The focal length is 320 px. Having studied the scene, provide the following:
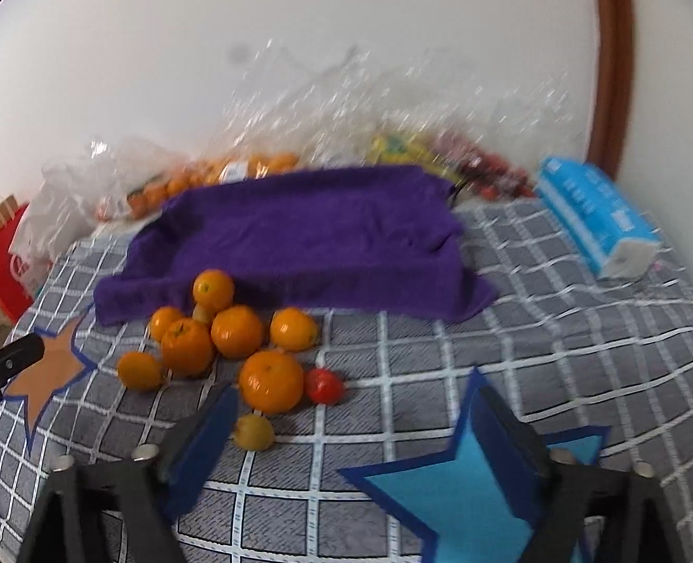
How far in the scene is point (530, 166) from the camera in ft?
1.52

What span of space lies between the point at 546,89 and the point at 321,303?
53.8cm

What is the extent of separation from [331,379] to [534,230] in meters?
0.27

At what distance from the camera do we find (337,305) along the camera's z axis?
0.852ft

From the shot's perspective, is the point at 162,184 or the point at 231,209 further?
the point at 162,184

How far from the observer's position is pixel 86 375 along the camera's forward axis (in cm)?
21.5

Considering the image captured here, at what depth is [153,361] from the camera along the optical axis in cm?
21.2

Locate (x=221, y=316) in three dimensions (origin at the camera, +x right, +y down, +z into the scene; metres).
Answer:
(-0.094, 0.025, 0.229)

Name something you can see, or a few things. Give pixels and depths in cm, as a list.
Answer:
- small red tomato-like fruit (323, 385): 19.1 cm
- small yellow fruit (254, 432): 16.7 cm
- round orange citrus fruits (238, 331): 22.1 cm
- sky-blue paper star (472, 509): 13.2 cm
- rumpled purple towel (304, 238): 33.9 cm
- grey checked cloth (580, 364): 17.8 cm

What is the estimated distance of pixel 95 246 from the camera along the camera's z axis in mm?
395

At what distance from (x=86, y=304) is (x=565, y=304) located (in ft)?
1.69

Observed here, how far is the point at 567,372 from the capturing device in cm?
17.8

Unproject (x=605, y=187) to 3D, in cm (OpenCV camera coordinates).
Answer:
(29.1, -11.3, 26.5)

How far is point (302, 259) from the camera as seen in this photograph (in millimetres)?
310

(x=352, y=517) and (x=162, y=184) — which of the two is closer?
(x=352, y=517)

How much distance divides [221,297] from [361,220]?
0.19 metres

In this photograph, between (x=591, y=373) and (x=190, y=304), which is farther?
(x=190, y=304)

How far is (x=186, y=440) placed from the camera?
7.2cm
